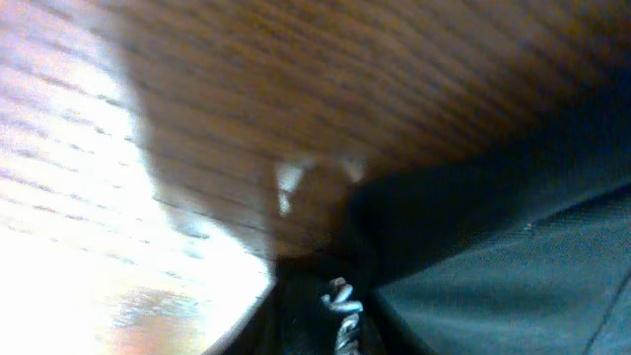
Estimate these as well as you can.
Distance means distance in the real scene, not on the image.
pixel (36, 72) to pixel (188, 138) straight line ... 1 in
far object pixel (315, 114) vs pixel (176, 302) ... pixel (176, 302)
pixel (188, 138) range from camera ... 3 in
